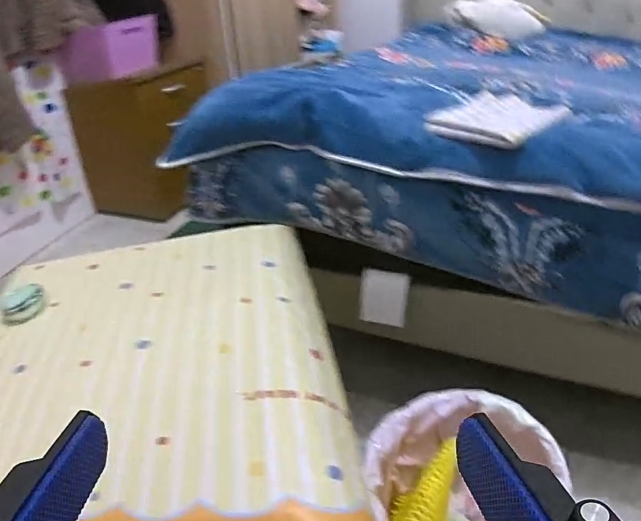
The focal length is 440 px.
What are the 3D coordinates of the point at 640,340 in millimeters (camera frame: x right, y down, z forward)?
(573, 127, 628)

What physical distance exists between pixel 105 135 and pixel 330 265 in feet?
4.069

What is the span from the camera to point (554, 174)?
1.808ft

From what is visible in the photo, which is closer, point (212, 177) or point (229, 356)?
point (229, 356)

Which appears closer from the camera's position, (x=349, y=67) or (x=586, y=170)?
(x=586, y=170)

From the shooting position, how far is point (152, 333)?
1.576 ft

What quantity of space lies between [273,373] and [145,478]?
6.38 inches

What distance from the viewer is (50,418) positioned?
1.209 feet

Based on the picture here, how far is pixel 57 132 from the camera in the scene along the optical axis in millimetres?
1555

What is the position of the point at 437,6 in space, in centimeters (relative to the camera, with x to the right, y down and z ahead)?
(67.2, -141.6, 212.5)

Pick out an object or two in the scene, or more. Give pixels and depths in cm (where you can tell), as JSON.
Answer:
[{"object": "yellow striped table", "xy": [175, 369], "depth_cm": 43.1}, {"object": "trash bin", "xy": [466, 498]}]

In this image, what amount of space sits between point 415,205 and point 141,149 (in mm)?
1230

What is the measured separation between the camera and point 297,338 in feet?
1.578

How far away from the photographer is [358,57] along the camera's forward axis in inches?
48.65

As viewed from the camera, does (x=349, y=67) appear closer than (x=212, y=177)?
No

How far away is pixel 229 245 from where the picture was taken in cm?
64.7

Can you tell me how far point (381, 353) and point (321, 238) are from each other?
36.1cm

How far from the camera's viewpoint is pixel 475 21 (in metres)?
1.812
